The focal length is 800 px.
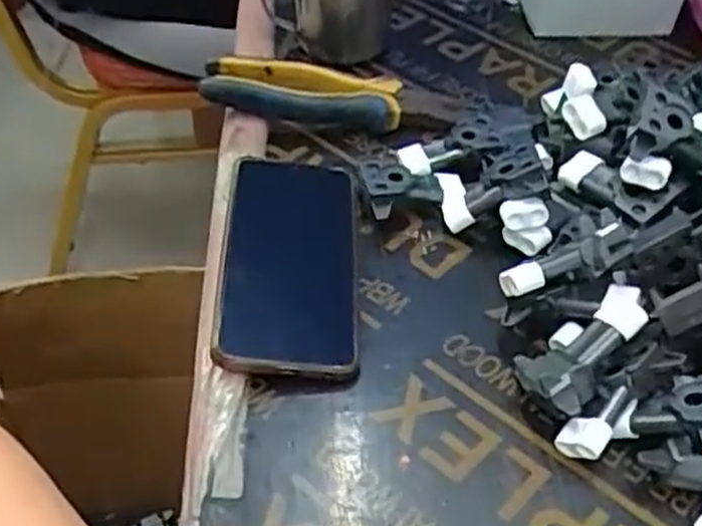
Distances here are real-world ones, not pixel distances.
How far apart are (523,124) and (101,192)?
111.4cm

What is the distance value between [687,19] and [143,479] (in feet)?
2.342

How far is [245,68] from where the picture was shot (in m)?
0.564

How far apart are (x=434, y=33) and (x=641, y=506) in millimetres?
421

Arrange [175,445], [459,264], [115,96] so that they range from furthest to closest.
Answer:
[115,96], [175,445], [459,264]

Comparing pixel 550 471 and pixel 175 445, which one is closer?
pixel 550 471

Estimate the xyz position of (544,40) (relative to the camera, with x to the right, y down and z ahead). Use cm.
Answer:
(15.5, -17.6, 66.4)

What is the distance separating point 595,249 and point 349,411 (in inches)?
5.90

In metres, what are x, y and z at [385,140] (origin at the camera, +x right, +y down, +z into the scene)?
(0.023, -0.083, 0.564)

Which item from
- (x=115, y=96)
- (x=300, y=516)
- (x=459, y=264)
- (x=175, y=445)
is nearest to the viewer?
(x=300, y=516)

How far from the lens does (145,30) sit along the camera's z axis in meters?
1.084

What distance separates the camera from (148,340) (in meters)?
0.769

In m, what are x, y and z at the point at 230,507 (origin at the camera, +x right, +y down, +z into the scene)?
(-0.056, 0.113, 0.363)

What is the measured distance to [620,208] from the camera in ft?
1.516

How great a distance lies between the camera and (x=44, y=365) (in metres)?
0.786

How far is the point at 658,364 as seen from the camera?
38.2 cm

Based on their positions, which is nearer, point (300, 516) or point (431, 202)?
point (300, 516)

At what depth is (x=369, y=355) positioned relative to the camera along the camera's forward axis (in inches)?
16.84

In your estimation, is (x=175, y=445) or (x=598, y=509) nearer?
(x=598, y=509)

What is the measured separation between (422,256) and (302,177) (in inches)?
3.80

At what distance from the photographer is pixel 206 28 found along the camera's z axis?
3.498 ft

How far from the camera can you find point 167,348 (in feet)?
2.562

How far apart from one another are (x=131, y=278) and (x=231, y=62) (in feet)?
0.757
